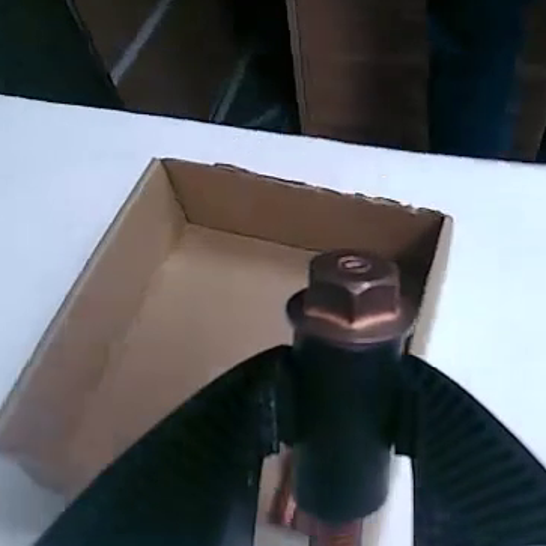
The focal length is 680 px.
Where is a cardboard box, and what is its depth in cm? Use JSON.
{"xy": [188, 282], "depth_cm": 35.7}
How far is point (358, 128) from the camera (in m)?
1.31
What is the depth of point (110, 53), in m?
1.22
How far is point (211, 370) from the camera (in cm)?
32.7
